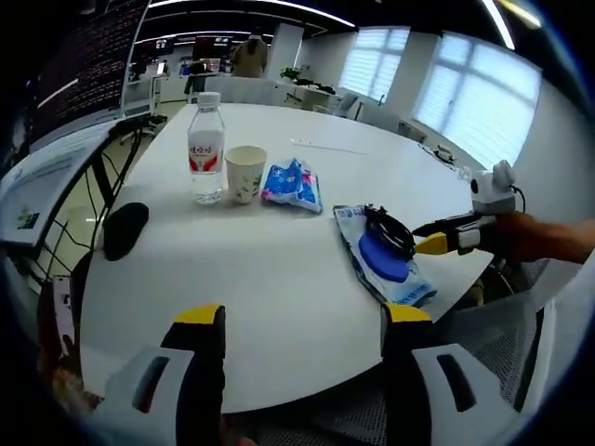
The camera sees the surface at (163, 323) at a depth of 14.9 cm.
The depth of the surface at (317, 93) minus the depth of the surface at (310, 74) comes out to -143.2 cm.
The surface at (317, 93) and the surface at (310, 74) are 232.9 cm apart.
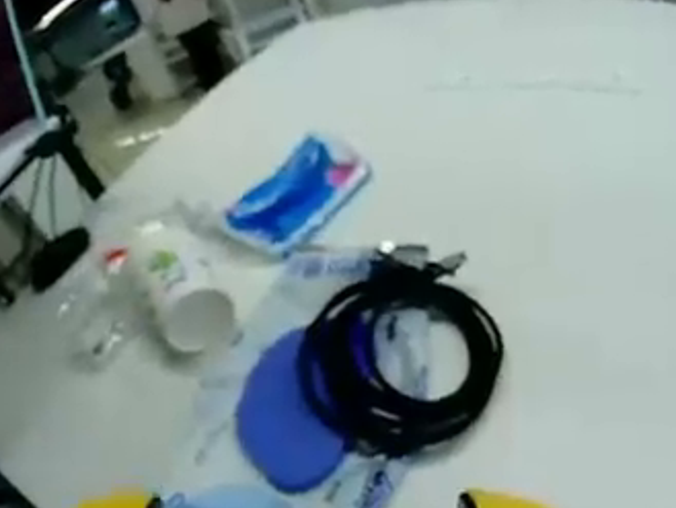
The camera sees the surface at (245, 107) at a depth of 65.6 cm.
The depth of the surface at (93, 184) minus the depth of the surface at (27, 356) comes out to 31.1 cm.
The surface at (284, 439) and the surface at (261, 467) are 2.0 cm apart.
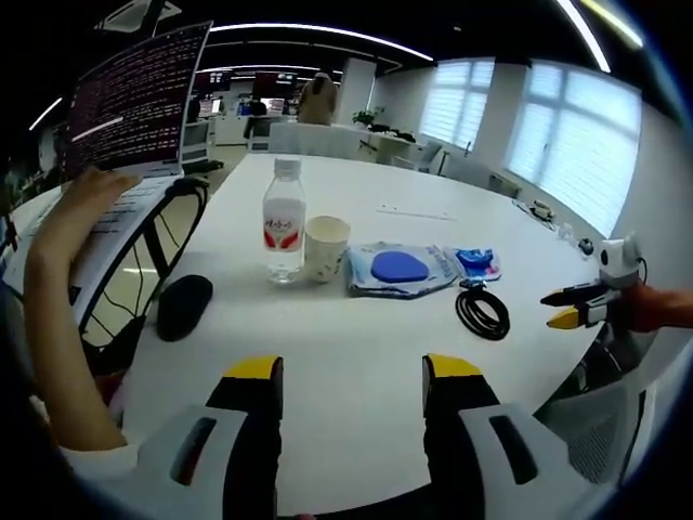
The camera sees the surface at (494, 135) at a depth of 236.9 cm.
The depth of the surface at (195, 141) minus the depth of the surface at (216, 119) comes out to -166.3 cm.
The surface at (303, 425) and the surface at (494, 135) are 347.7 cm apart.
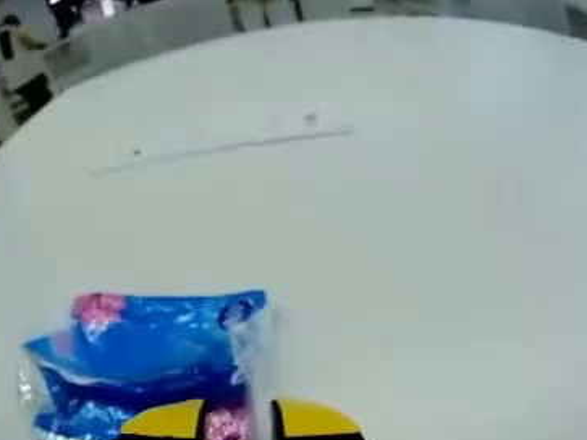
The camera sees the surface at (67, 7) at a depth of 239.5 cm.
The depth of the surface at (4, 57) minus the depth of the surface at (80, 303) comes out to 184.0 cm.
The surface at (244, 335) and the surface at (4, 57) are 352.3 cm apart.
